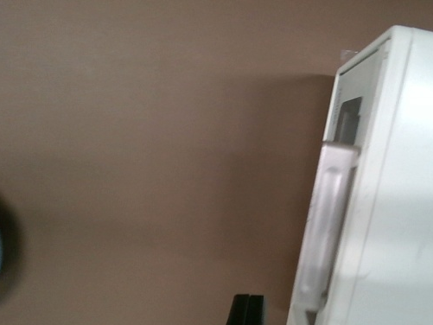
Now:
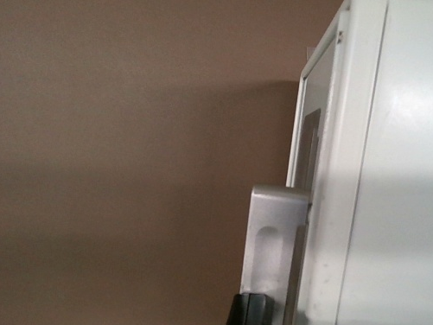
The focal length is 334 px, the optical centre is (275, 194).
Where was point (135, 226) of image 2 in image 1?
[198, 181]
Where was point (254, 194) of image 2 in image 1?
[324, 147]
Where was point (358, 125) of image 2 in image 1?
[390, 106]
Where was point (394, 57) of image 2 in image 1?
[412, 69]
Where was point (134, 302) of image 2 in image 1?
[192, 242]
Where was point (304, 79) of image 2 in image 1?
[340, 75]
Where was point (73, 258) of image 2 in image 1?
[148, 205]
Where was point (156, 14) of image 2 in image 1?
[227, 17]
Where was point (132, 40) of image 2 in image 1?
[207, 36]
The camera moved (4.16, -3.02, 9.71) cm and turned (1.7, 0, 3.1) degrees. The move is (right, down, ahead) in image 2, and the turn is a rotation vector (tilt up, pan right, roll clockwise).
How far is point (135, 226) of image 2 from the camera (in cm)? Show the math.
Same point in image 1: (198, 181)
Lens distortion: small
Corrected for the turn = (198, 181) rotated by (-1.7, 0, -3.1) degrees = (198, 195)
Parallax in x = 198 − 135 = 63 px
Pixels from centre = 198 − 275 = -77 px
Depth = (focal length × move right − pixels from centre × move ahead) / parallax = (334 × 4.16 − (-77) × 9.71) / 63 = (1389.44 − (-747.67)) / 63 = 2137.11 / 63 = 33.9 cm
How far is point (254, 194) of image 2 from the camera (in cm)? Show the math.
Same point in image 1: (324, 147)
Lens distortion: small
Corrected for the turn = (324, 147) rotated by (-1.7, 0, -3.1) degrees = (321, 154)
Parallax in x = 321 − 254 = 67 px
Pixels from centre = 321 − 275 = 46 px
Depth = (focal length × move right − pixels from centre × move ahead) / parallax = (334 × 4.16 − 46 × 9.71) / 67 = (1389.44 − 446.66) / 67 = 942.78 / 67 = 14.1 cm
